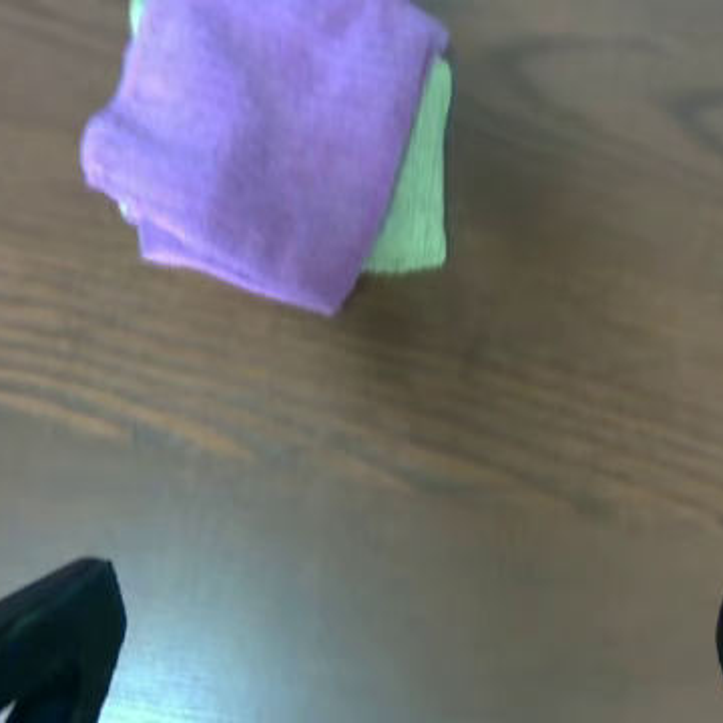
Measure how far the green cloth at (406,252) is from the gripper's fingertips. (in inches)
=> 9.7 in
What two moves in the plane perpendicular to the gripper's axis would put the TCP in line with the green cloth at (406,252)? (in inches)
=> 0.1 in to the left, 0.8 in down
